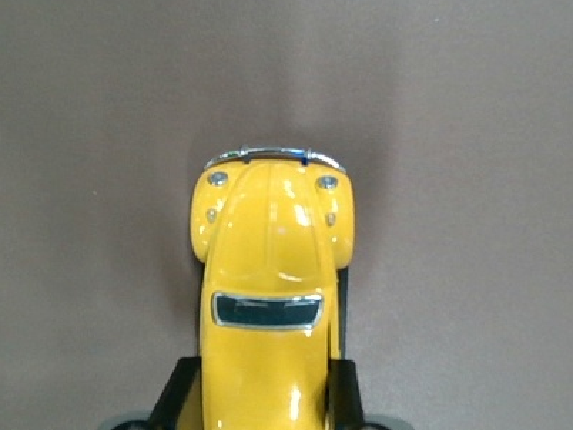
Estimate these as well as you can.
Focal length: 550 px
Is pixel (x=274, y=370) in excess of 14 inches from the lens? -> no
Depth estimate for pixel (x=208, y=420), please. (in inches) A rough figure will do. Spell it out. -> six inches
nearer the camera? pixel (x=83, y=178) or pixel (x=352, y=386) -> pixel (x=352, y=386)
